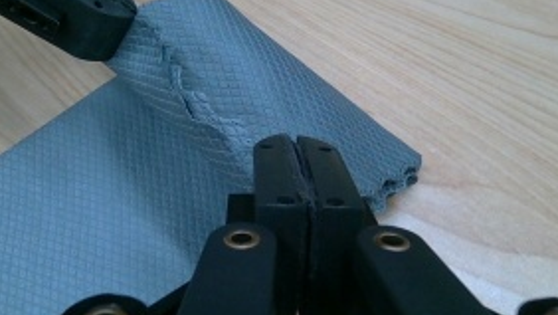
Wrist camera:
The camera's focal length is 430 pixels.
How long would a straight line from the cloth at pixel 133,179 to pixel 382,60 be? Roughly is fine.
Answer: About 12 cm.
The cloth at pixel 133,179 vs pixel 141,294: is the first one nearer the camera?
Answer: No
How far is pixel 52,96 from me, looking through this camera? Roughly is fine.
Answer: Close to 19 cm.
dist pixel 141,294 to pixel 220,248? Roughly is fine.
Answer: 8 cm or so.
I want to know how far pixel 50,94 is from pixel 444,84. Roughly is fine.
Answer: I'd say 18 cm.
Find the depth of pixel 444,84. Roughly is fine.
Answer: Pixel 444,84 sits about 19 cm away.
